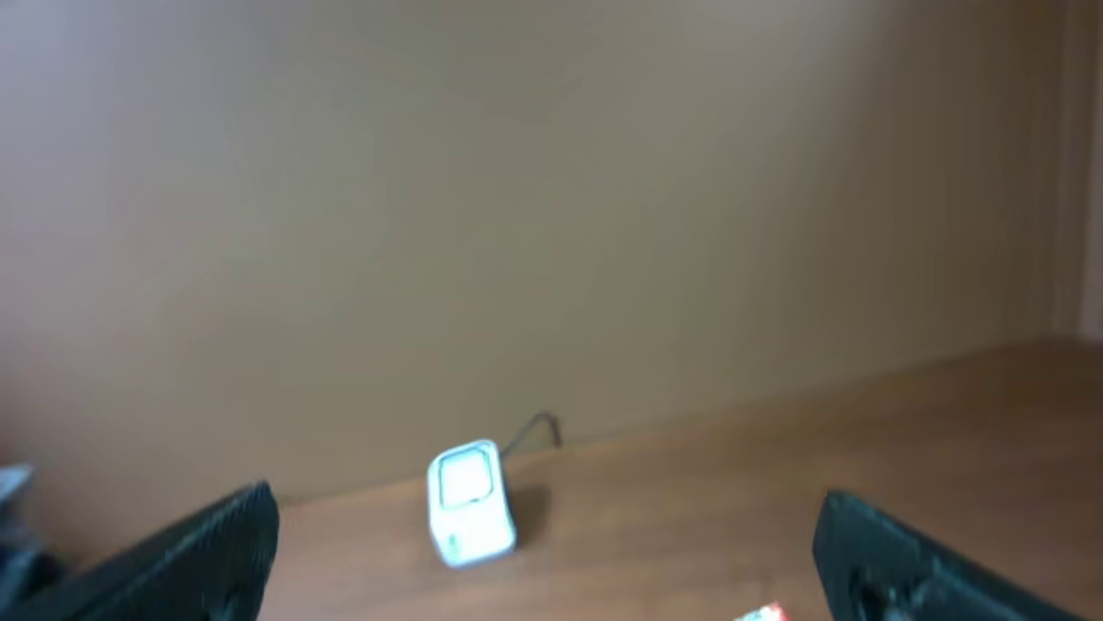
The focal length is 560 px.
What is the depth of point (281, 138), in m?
0.67
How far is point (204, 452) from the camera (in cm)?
87.5
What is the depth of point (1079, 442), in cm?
55.9
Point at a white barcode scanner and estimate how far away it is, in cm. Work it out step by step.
Location: (473, 528)
Edge pixels: (479, 441), (516, 535)
Size in the image = sqrt((516 - 479)**2 + (535 - 441)**2) = 101 px
Physical size ~ 12.7 cm
Depth = focal length * physical size / size in the image = 560 * 12.7 / 101 = 70.4 cm
